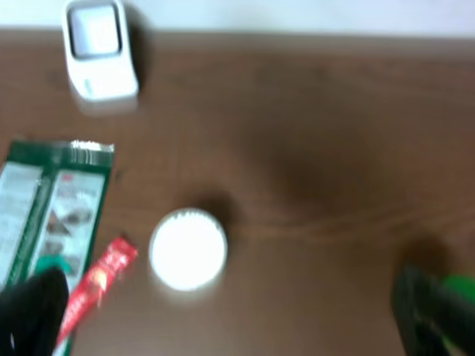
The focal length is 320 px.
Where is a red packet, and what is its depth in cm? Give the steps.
Location: (117, 257)
Endpoints: (80, 282), (100, 299)
Apparent size = √((100 - 80)² + (299 - 282)²) = 26 px
Actual size ≈ 3.2 cm
Distance from the camera = focal length × actual size / apparent size = 320 × 3.2 / 26 = 39.4 cm
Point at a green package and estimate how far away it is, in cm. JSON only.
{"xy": [36, 232], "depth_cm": 39.7}
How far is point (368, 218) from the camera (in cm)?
42.2
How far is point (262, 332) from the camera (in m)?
0.374
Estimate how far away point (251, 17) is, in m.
0.516
